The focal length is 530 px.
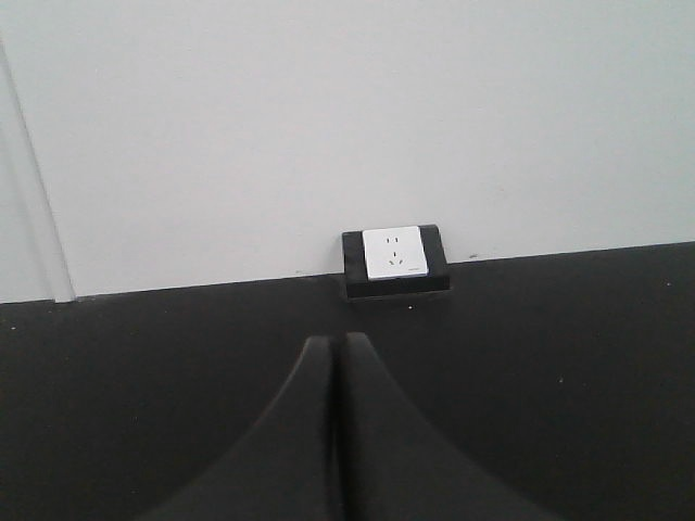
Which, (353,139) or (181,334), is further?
(353,139)

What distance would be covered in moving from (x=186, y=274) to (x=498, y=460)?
54.0 cm

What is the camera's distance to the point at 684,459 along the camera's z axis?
0.441m

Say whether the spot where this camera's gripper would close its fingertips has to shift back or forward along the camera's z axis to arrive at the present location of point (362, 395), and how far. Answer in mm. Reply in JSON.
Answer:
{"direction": "back", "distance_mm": 31}

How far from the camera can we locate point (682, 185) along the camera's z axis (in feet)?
2.643

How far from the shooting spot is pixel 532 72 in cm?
73.5

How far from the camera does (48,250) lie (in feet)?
2.554

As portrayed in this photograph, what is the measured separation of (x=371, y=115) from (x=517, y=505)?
0.718 m

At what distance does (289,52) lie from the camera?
2.329ft

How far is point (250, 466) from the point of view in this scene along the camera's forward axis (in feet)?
0.226

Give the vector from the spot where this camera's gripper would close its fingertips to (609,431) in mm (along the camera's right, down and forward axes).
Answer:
(244, 143, 358)

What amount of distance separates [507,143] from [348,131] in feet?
0.758

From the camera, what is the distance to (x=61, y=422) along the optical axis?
0.545 m

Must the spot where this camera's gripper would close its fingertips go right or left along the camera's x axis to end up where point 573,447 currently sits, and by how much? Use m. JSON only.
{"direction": "right", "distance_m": 0.206}

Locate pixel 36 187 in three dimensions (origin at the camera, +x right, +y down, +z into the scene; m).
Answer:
(-0.412, -0.069, 0.745)

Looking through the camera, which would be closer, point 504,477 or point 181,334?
point 504,477

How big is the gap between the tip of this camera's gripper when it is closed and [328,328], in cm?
56.8

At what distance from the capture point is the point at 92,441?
0.517m

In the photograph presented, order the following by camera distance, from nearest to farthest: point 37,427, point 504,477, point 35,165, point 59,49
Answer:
point 504,477 → point 37,427 → point 59,49 → point 35,165

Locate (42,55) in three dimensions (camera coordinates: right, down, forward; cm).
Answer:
(-37.4, -23.3, 69.1)

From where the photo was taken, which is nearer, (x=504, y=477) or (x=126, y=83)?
(x=504, y=477)

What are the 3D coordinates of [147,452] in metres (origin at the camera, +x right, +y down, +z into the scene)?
(-0.173, 0.199, 0.498)

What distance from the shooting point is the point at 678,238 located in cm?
83.8

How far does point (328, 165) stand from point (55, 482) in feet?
1.639

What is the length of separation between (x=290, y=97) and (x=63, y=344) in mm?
438

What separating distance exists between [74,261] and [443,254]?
0.543 m

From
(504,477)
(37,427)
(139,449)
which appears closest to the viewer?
(504,477)
